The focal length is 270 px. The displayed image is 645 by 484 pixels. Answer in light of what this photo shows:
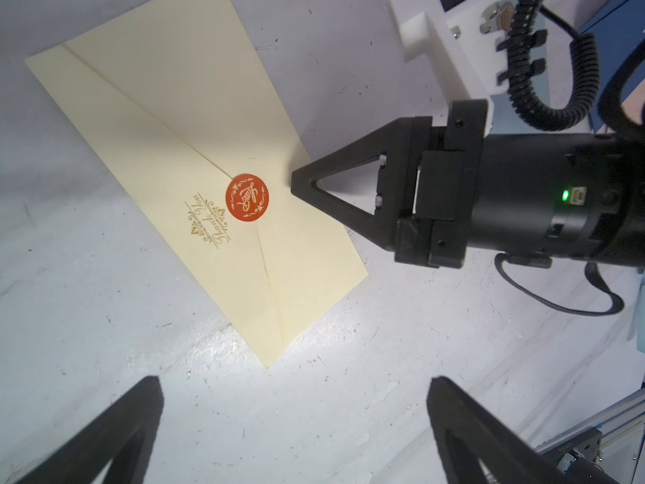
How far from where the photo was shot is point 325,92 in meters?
0.19

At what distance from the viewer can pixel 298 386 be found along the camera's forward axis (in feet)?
0.75

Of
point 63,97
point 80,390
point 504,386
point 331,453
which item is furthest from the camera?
point 504,386

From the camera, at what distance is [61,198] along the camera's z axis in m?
0.14

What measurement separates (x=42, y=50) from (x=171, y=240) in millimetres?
109

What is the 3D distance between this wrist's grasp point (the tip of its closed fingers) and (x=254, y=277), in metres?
0.11

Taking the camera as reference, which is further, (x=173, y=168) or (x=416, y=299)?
(x=416, y=299)

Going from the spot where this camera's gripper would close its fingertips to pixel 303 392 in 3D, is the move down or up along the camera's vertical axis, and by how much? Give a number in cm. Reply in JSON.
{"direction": "down", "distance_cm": 7.1}

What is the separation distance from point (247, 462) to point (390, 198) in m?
0.23

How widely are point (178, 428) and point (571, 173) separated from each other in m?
0.27

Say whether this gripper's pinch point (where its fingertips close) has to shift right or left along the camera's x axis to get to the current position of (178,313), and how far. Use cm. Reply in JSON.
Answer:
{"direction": "left", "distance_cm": 8.9}

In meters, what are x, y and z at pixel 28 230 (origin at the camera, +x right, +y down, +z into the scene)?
(-0.161, -0.006, 0.134)

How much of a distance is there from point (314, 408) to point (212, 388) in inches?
3.67

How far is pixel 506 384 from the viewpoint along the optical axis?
36.8 centimetres

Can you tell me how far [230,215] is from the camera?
0.578 feet

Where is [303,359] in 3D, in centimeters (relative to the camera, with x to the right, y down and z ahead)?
(-1.7, 9.1, 22.6)

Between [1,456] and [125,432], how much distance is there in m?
0.17

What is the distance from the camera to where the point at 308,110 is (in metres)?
0.19

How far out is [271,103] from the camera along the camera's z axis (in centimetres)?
17.6

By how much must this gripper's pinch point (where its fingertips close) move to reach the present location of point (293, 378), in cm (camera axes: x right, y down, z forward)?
(-1.7, 5.7, 13.0)

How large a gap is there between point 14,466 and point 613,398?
796mm

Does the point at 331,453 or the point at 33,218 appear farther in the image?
the point at 331,453

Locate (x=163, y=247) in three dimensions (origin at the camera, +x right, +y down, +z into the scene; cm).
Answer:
(-10.2, 0.3, 16.4)

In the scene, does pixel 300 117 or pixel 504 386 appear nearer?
pixel 300 117

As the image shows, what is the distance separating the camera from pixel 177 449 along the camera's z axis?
0.632 feet

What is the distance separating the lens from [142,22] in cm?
13.9

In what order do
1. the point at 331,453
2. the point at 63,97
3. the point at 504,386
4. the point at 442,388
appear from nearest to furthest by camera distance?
the point at 442,388, the point at 63,97, the point at 331,453, the point at 504,386
